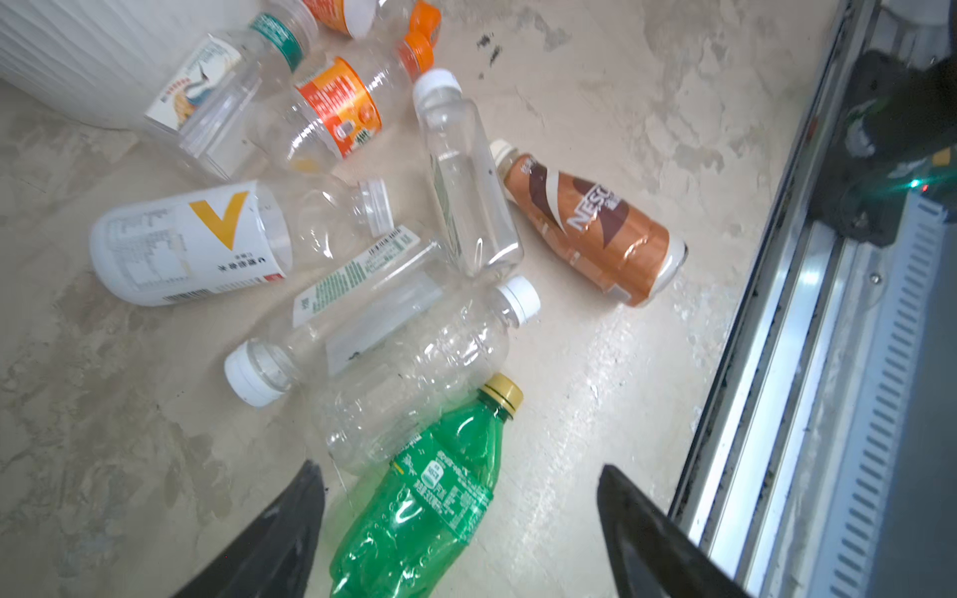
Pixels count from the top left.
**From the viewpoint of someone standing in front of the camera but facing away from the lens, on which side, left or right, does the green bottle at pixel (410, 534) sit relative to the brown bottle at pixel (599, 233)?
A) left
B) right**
A)

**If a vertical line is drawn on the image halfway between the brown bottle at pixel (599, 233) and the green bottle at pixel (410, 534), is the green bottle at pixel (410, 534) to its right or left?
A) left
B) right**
A)

